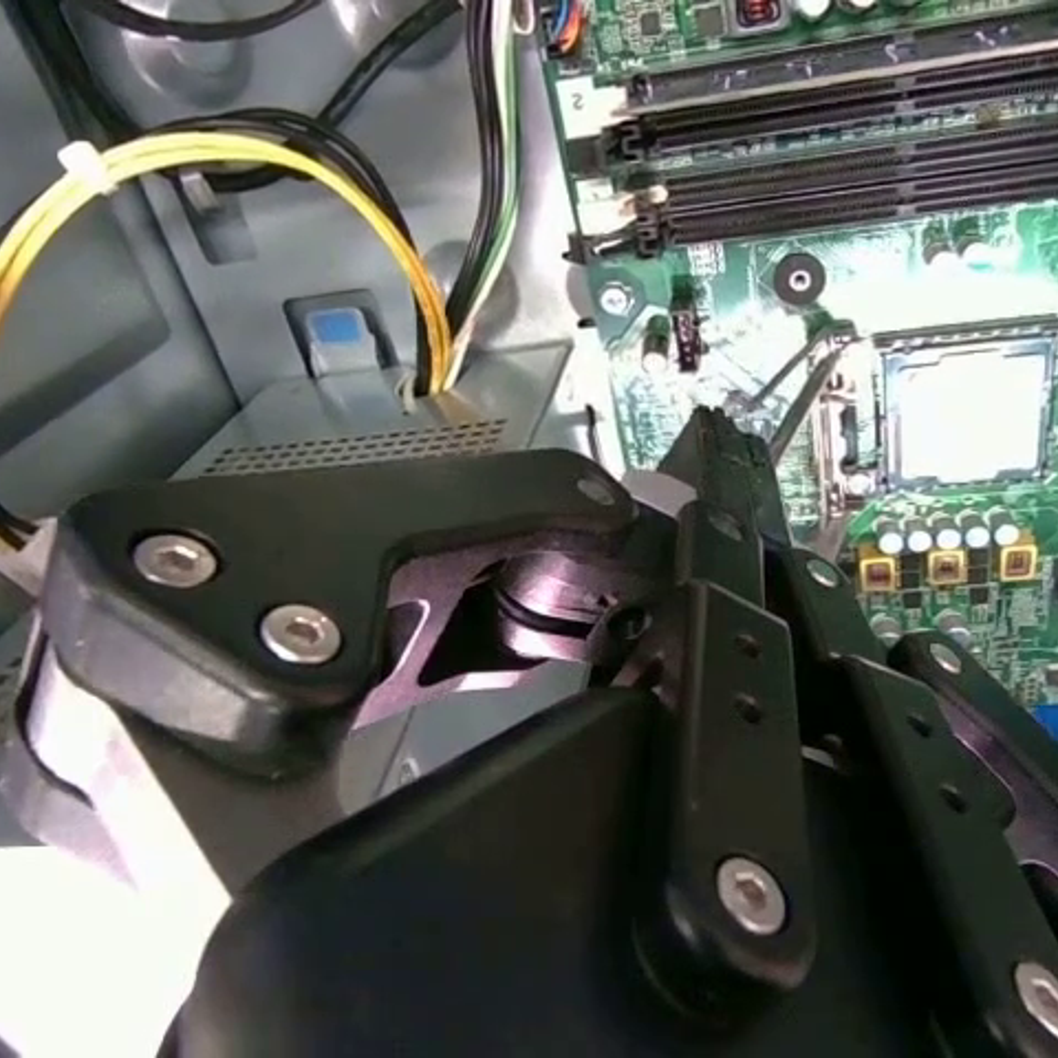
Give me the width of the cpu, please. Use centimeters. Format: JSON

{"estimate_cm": 3.9}

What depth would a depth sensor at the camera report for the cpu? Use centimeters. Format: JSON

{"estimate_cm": 21.1}

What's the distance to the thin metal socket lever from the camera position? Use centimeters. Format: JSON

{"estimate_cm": 21.2}

